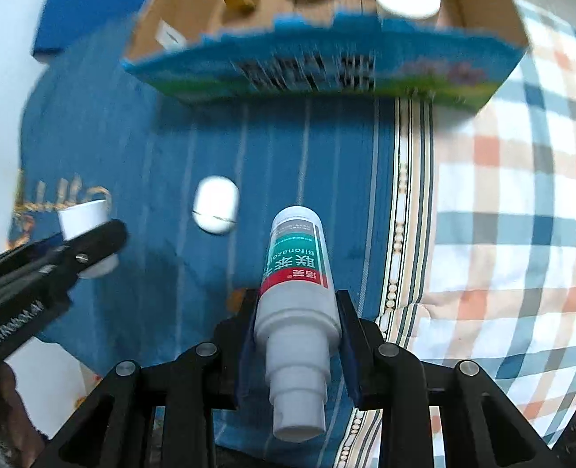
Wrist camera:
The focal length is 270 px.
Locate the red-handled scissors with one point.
I can't find the red-handled scissors in this picture.
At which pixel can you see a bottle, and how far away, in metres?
<295, 276>, 0.107 meters
